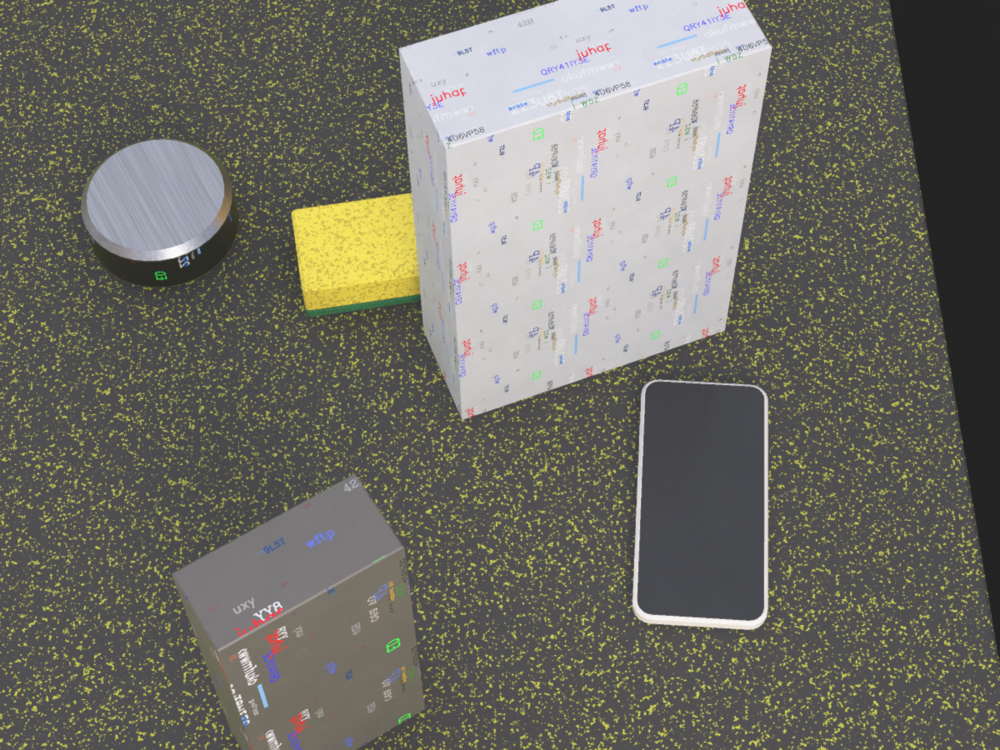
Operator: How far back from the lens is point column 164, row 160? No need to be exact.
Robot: 108 centimeters.
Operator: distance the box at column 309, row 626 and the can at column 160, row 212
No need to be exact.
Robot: 35 centimeters.
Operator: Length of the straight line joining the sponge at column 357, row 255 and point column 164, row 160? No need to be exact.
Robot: 13 centimeters.
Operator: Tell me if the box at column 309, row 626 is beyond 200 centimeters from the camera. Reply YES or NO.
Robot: NO.
